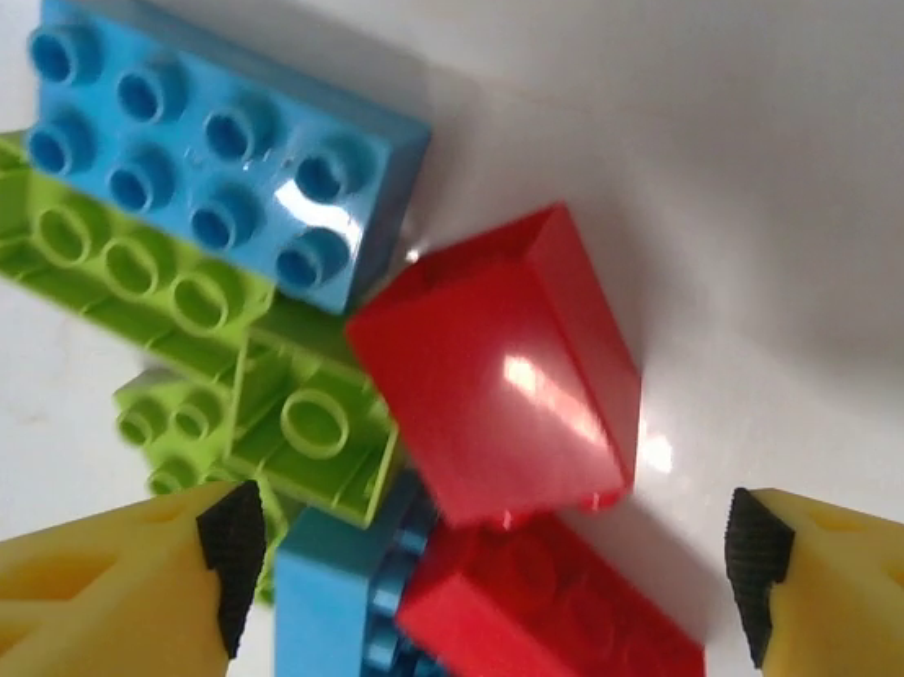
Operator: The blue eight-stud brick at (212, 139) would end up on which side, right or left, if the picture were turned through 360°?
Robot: left
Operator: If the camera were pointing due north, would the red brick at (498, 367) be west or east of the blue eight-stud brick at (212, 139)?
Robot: east
